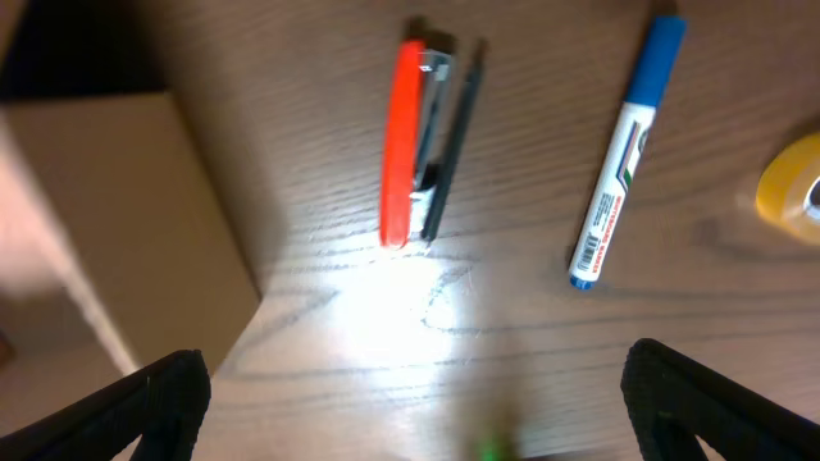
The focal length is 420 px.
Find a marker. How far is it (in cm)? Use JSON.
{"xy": [650, 77], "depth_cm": 18.9}
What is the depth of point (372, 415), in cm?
29.3
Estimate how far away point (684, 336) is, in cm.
25.4
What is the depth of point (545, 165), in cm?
22.1
